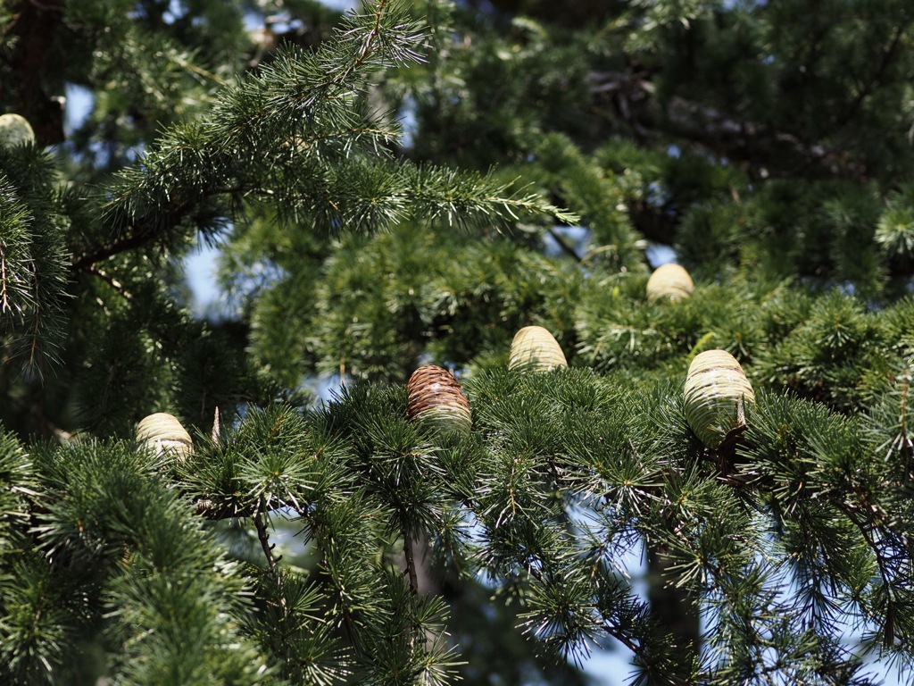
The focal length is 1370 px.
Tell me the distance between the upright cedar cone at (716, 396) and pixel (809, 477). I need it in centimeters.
10.7 centimeters.
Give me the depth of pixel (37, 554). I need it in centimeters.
105.7 centimeters.
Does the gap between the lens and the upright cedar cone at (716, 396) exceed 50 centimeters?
Yes.
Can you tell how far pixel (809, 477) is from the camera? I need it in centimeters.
107.3 centimeters.
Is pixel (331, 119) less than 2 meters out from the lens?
Yes.
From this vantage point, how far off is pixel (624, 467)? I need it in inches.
43.9 inches.
